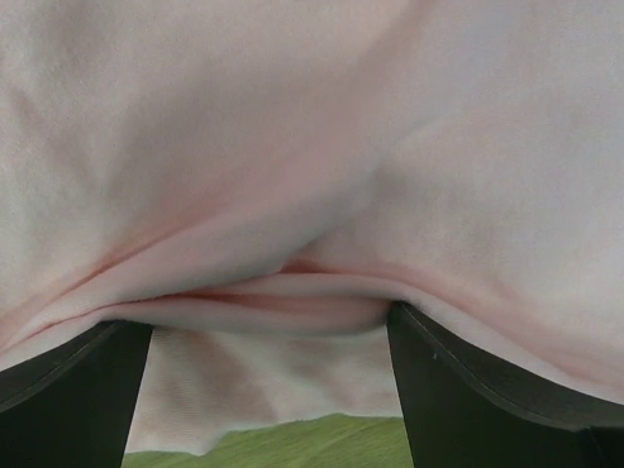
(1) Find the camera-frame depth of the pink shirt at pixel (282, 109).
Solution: About 5 in.
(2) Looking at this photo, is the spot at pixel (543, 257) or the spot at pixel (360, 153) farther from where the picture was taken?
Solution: The spot at pixel (543, 257).
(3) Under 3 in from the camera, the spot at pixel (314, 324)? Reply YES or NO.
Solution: NO.
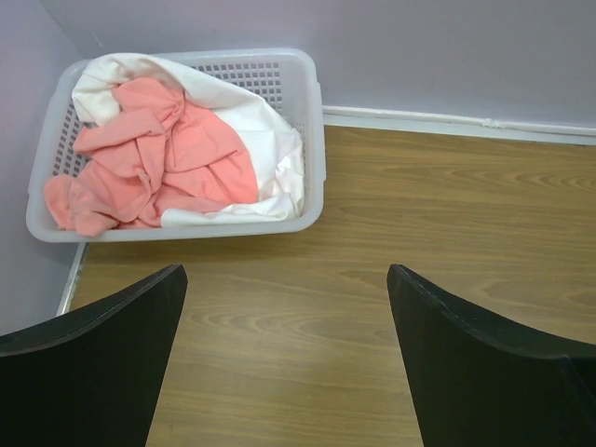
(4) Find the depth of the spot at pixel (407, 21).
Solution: About 17 in.
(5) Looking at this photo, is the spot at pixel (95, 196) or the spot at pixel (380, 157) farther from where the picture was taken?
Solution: The spot at pixel (380, 157).
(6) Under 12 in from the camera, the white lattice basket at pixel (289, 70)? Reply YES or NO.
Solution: NO.
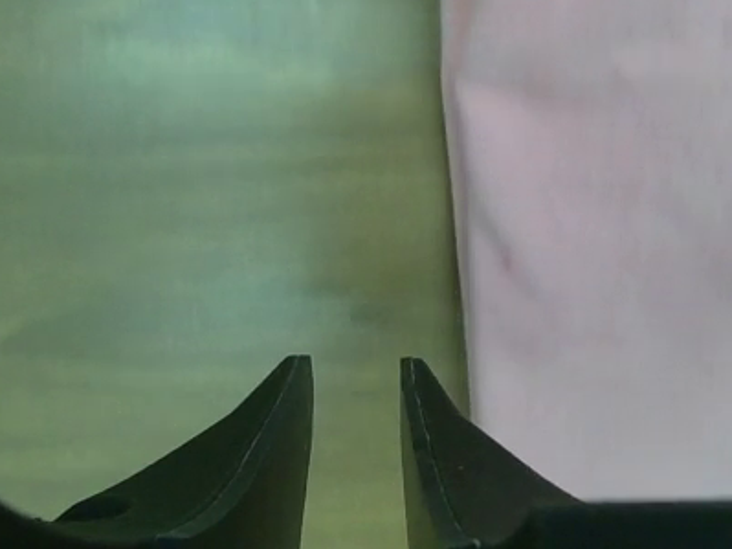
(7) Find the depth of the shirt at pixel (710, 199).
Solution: About 6 in.
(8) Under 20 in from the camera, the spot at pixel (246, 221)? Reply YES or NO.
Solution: YES.
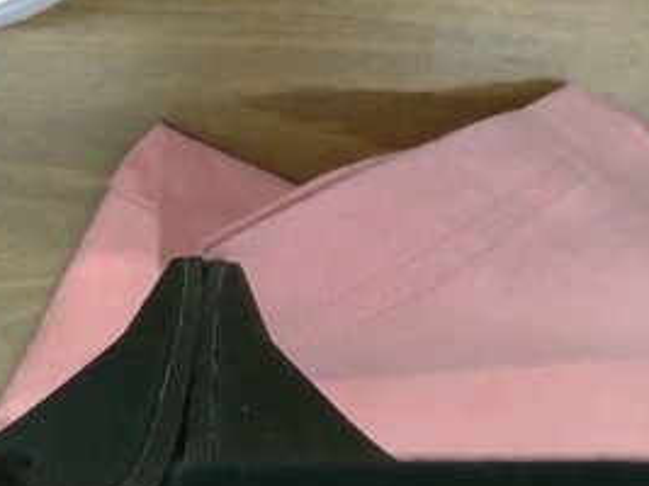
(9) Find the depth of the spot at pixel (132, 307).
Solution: About 11 in.
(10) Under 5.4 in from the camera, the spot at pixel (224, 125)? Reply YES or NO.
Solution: NO.
